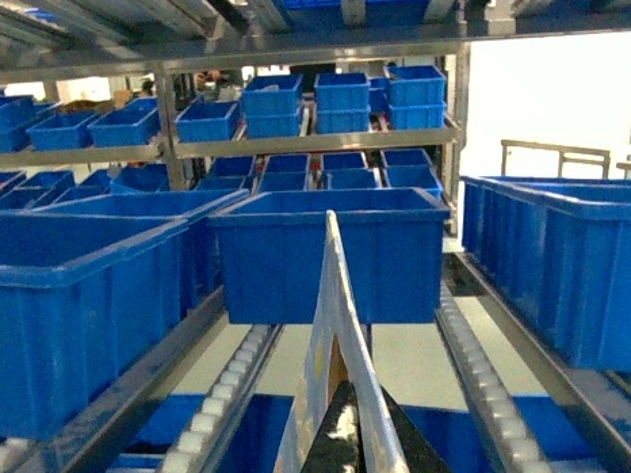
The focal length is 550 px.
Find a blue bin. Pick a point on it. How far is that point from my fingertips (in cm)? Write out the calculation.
Where the fingertips would meet: pixel (355, 399), depth ≈ 10.0 cm
Blue bin: pixel (272, 271), depth ≈ 79.6 cm
Forward = object depth − fingertip depth = 79.6 − 10.0 = 69.6 cm
Right of the fingertips ≈ -6.1 cm
Down from the fingertips ≈ -2.8 cm
Distance = √(forward² + right² + down²) = √(69.6² + (-6.1)² + (-2.8)²) = 69.9 cm
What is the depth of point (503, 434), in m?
0.506
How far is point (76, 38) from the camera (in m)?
1.105
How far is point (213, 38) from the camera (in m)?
1.094
